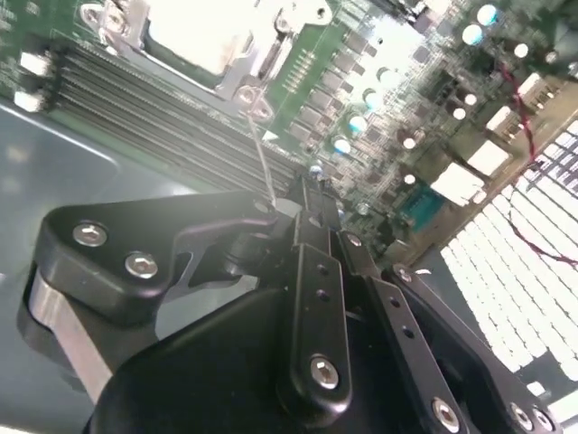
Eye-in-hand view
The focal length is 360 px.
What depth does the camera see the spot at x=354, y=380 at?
Around 0.072 m
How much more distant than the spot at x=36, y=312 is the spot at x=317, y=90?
Around 0.109 m
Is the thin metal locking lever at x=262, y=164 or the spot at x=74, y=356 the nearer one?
The spot at x=74, y=356
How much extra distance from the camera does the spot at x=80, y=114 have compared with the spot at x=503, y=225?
Around 0.027 m
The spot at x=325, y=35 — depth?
Around 0.172 m
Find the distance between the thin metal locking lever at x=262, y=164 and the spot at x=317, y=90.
Around 0.052 m
